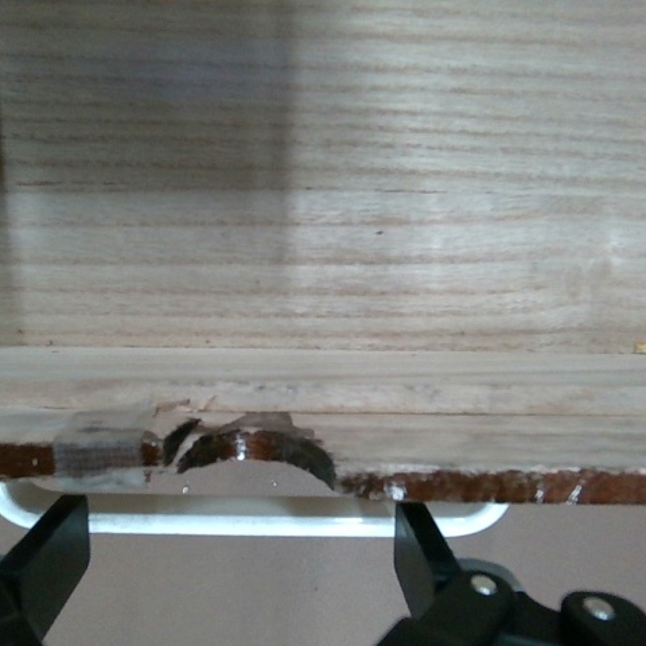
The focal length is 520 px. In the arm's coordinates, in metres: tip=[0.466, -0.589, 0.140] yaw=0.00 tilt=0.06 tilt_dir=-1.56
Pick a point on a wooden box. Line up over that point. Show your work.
Wooden box: at (400, 225)
Spot straight below the gripper: (242, 525)
Offset right in the image ≈ 0.056 m
Offset up in the image ≈ 0.093 m
Image right, in the arm's axes = (cos(yaw), sin(yaw)) = (cos(0.00), sin(0.00)) = (1.000, 0.000)
Image up, in the arm's axes = (-sin(yaw), cos(yaw)) = (0.000, 1.000)
Move = offset right × image right + offset up × image up = 0.056 × (1.000, 0.000) + 0.093 × (0.000, 1.000) = (0.056, 0.093) m
New position = tip + move = (0.466, -0.589) + (0.056, 0.093) = (0.522, -0.496) m
Distance to move = √(0.056² + 0.093²) = 0.109 m
Lined up already (within 0.02 m)? 0.109 ≥ 0.02, so no
